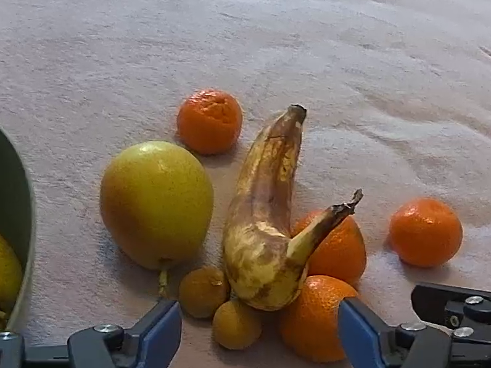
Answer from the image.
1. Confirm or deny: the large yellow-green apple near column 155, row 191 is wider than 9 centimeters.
No.
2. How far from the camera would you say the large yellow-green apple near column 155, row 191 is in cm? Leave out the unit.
22.8
